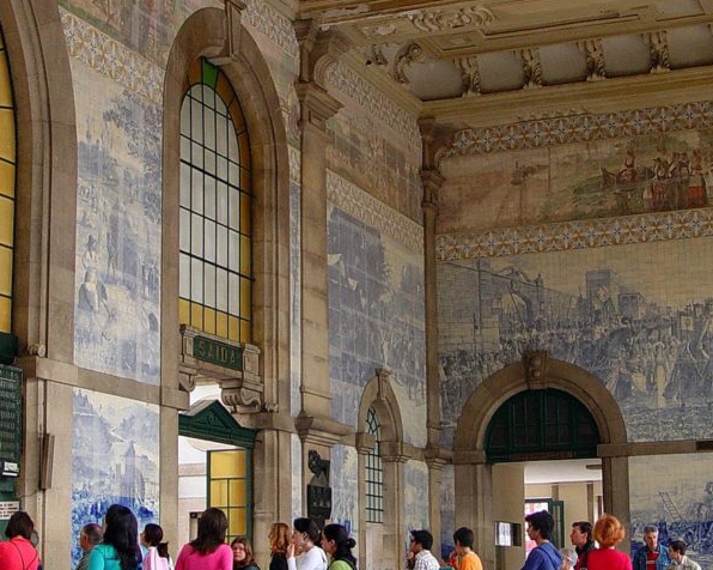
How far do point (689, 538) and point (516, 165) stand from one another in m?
7.65

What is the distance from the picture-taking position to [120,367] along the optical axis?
18.0m

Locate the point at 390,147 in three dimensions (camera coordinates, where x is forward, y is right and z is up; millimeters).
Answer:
(27659, 623, 2521)

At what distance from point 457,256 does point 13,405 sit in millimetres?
14053

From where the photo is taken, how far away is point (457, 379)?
28576 millimetres

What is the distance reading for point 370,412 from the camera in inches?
1026

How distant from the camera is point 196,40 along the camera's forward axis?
2073cm

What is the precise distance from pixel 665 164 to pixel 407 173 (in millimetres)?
4734

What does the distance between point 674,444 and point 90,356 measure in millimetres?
13074

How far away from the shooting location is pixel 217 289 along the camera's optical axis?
2148 centimetres

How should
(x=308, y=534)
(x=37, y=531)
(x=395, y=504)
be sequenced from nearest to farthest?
1. (x=308, y=534)
2. (x=37, y=531)
3. (x=395, y=504)

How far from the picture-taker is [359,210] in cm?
2603

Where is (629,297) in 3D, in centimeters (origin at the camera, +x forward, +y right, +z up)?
(2750, 497, -23)

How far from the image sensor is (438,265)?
2886 cm

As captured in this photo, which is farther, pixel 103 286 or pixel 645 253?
pixel 645 253

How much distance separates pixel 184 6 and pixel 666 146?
36.1 feet

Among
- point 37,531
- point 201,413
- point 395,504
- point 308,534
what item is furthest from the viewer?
point 395,504

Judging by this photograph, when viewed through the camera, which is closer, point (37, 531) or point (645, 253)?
point (37, 531)

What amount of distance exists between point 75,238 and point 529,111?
13437 millimetres

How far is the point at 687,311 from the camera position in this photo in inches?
1069

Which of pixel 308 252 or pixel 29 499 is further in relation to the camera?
pixel 308 252

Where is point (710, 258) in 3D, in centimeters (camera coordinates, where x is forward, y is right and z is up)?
(2715, 633, 48)

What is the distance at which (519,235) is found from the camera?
93.4ft
